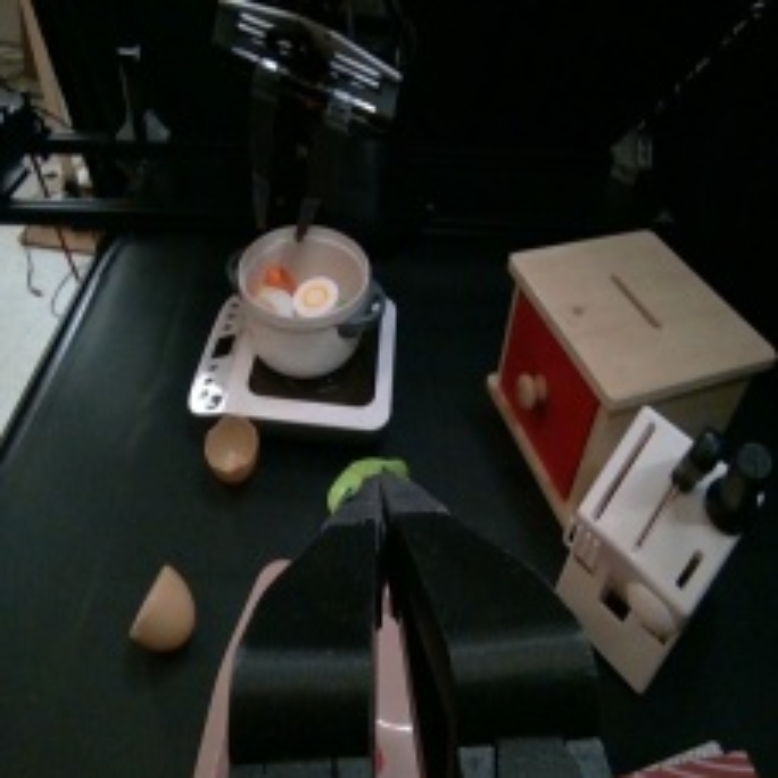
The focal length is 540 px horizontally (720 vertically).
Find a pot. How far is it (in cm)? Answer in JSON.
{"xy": [315, 346], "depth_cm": 45.8}
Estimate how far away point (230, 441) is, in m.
0.444
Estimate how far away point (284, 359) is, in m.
0.462
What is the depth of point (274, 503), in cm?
43.6
